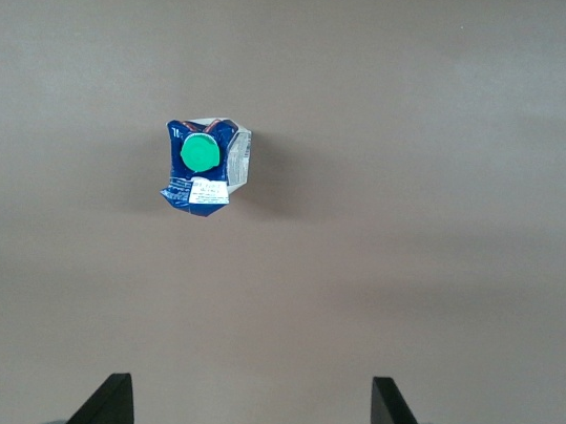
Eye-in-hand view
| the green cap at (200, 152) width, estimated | 3.4 centimeters |
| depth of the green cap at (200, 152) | 35.5 centimeters |
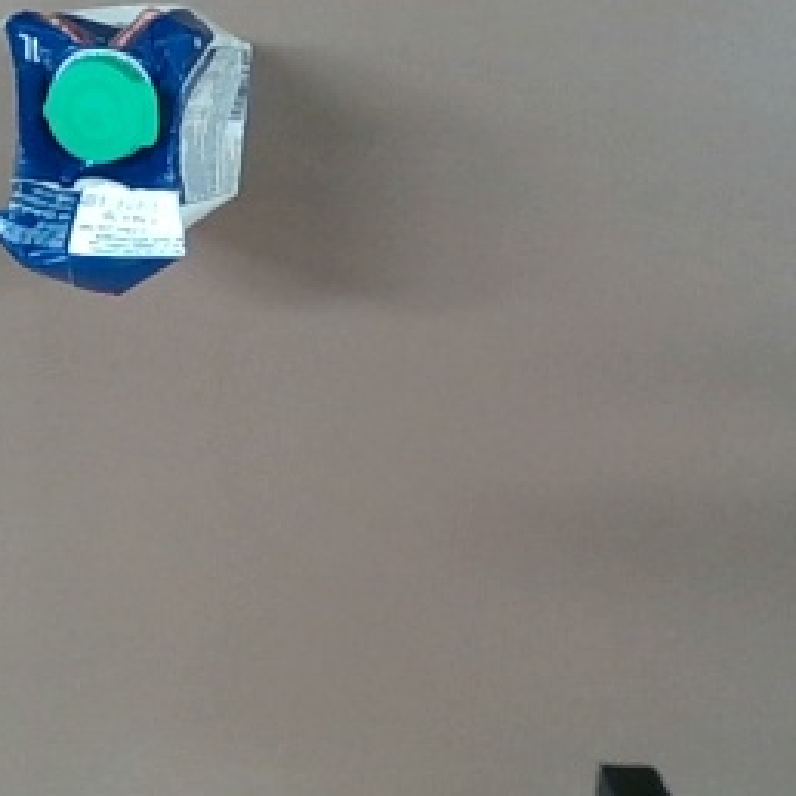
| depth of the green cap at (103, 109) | 35.5 centimeters |
